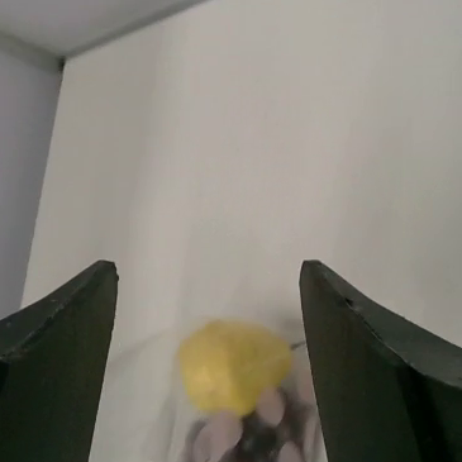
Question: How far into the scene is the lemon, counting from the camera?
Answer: 378 mm

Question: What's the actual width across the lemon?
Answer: 91 mm

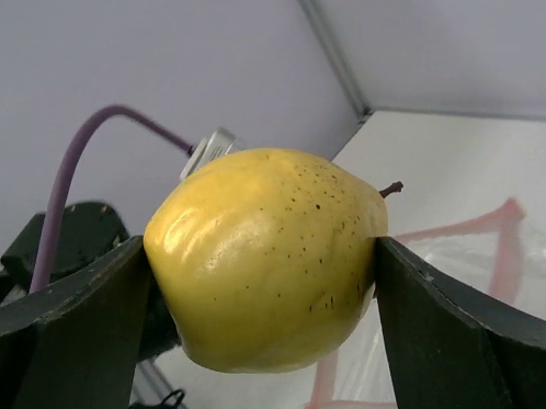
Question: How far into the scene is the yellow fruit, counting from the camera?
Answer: 115 mm

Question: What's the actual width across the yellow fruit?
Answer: 67 mm

